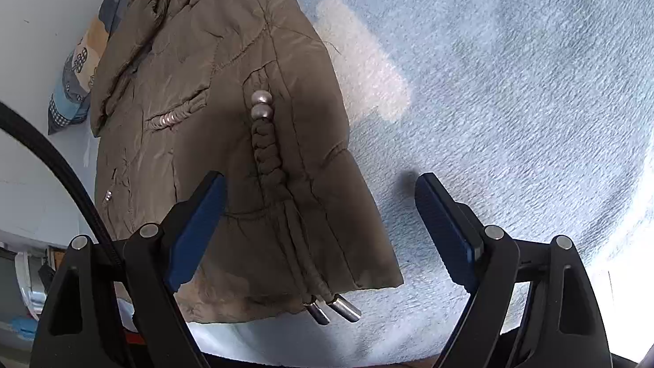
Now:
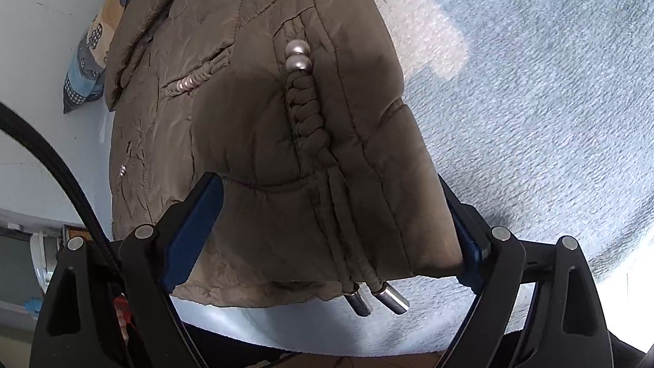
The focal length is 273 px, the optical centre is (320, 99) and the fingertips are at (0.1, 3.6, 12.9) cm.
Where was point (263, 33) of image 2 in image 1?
[234, 80]
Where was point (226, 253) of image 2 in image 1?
[207, 271]
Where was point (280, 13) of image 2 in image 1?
[249, 62]
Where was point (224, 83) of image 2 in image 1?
[202, 122]
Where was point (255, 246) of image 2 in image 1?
[231, 265]
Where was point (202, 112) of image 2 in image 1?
[182, 147]
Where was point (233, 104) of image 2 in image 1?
[208, 142]
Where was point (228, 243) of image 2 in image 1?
[209, 261]
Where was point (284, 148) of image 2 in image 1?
[251, 182]
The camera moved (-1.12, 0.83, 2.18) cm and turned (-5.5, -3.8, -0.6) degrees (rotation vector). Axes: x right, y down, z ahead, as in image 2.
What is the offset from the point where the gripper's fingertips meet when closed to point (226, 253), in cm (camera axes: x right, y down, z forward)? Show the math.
Match in image 1: (207, 271)
Lens distortion: too large to triangulate
Depth ≈ 13.1 cm
Right of the camera ≈ -5.3 cm
Down from the camera ≈ 8.7 cm
Offset = (right, down, depth) - fingertips = (-5.3, 8.7, 13.1) - (0.1, 3.6, 12.9) = (-5.4, 5.1, 0.2) cm
Is that point where the fingertips would close? no
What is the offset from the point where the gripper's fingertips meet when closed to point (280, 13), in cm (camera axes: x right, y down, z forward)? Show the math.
Match in image 1: (249, 62)
Lens distortion: too large to triangulate
Depth ≈ 14.0 cm
Right of the camera ≈ -2.1 cm
Down from the camera ≈ -4.6 cm
Offset = (right, down, depth) - fingertips = (-2.1, -4.6, 14.0) - (0.1, 3.6, 12.9) = (-2.2, -8.2, 1.1) cm
Is that point where the fingertips would close? no
